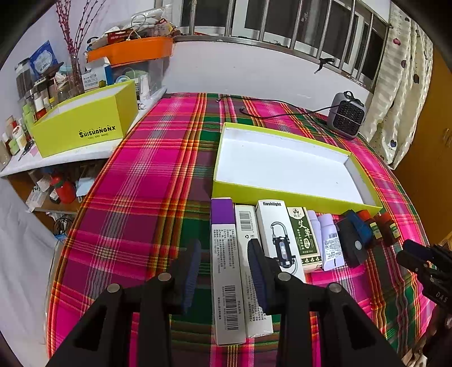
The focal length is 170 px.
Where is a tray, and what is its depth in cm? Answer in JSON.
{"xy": [294, 198], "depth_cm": 19.3}
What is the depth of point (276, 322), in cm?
13.0
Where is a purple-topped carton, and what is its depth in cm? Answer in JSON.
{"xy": [226, 271], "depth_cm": 12.9}
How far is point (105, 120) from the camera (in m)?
0.255
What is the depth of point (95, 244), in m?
0.159
